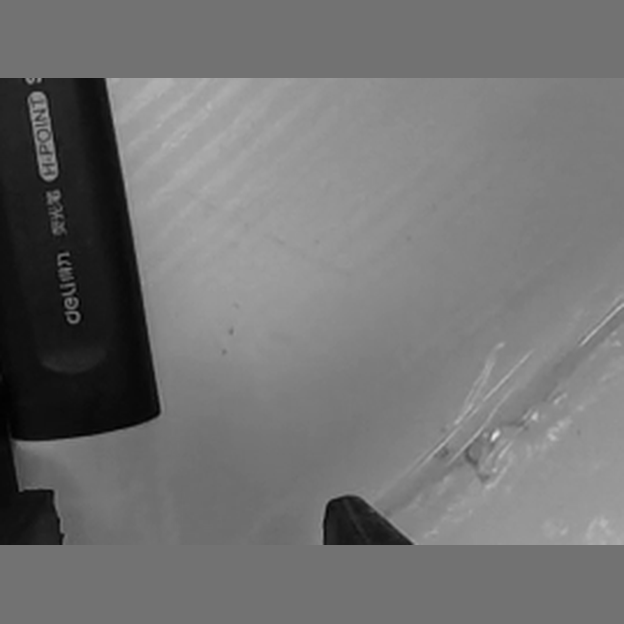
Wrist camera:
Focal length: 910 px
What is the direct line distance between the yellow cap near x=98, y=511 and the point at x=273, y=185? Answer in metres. Roughly 0.068m.
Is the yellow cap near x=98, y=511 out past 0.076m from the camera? yes
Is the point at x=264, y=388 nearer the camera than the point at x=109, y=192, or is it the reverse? The point at x=109, y=192 is closer to the camera.
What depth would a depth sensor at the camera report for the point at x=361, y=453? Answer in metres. Estimated at 0.187m.
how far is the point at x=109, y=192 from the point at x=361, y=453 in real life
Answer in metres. The distance is about 0.074m.
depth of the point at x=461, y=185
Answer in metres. It's about 0.182m away.
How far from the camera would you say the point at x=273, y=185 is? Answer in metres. It's 0.173m away.
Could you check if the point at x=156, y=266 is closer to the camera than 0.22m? yes
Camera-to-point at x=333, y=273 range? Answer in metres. Somewhere near 0.179m.
